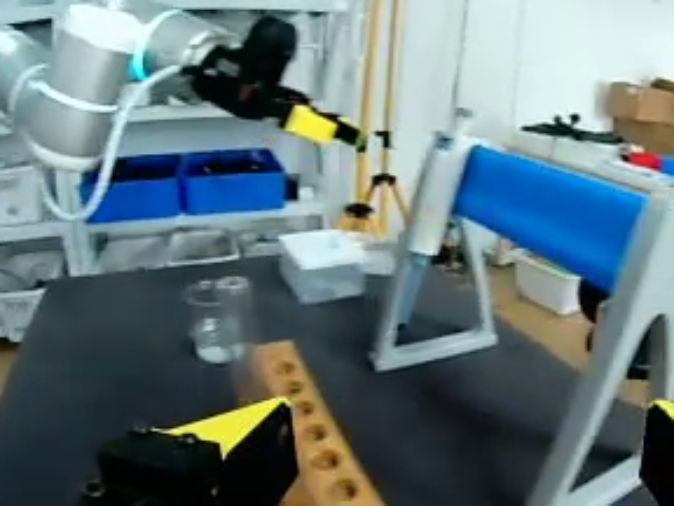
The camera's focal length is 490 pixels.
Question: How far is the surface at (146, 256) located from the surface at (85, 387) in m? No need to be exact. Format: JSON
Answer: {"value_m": 1.7}

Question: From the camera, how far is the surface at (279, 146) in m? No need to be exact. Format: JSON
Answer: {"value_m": 2.5}

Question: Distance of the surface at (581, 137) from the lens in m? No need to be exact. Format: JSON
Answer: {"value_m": 2.2}

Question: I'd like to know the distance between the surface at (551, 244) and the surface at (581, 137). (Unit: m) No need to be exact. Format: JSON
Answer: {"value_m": 2.2}

